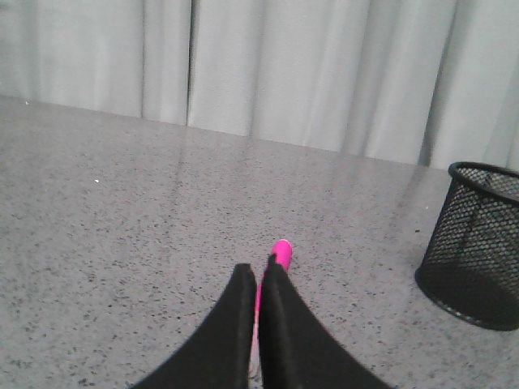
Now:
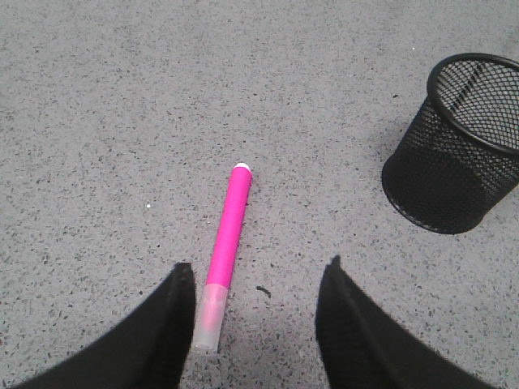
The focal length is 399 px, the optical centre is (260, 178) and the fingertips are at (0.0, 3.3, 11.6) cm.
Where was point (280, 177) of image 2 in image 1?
[317, 261]
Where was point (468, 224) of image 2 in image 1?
[508, 324]
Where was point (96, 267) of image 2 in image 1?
[138, 292]
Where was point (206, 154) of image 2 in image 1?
[249, 237]
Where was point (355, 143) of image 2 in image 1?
[386, 252]
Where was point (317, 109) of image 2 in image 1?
[348, 227]
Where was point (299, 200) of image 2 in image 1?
[337, 280]
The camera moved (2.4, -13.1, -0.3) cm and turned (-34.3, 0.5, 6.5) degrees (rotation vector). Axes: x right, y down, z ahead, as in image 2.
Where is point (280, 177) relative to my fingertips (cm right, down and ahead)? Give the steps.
Match in image 1: (317, 261)
Lens distortion: small
Without the rotation = (317, 261) rotated by (34.3, -0.5, -6.5) degrees = (312, 5)
Disparity in y = 5 - 177 = -172 px
Pixels from centre = 5 - 178 = -173 px
Depth = (focal length × move down - pixels from centre × move ahead) / disparity = (399 × (-13.1) - (-173) × (-0.3)) / (-172) = (-5226.9 - 51.9) / (-172) = -5278.8 / (-172) = 30.7 cm
Right of the camera = (x - centre x) × depth / focal length = (280 - 260) × 30.7 / 399 = 1.5 cm
Down from the camera = (y - centre y) × depth / focal length = (177 - 178) × 30.7 / 399 = -0.1 cm
Offset = (right, down, depth) - fingertips = (1.5, -0.1, 30.7) - (0.0, 3.3, 11.6) = (1.5, -3.4, 19.1) cm
Between the fingers? no
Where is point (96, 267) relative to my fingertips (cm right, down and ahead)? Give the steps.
Match in image 1: (138, 292)
Lens distortion: small
Without the rotation = (138, 292) rotated by (34.3, -0.5, -6.5) degrees = (134, 60)
Disparity in y = 60 - 267 = -207 px
Pixels from centre = 60 - 178 = -118 px
Depth = (focal length × move down - pixels from centre × move ahead) / disparity = (399 × (-13.1) - (-118) × (-0.3)) / (-207) = (-5226.9 - 35.4) / (-207) = -5262.3 / (-207) = 25.4 cm
Right of the camera ≈ -10.3 cm
Down from the camera ≈ 5.7 cm
Offset = (right, down, depth) - fingertips = (-10.3, 5.7, 25.4) - (0.0, 3.3, 11.6) = (-10.3, 2.4, 13.8) cm
Between the fingers? no
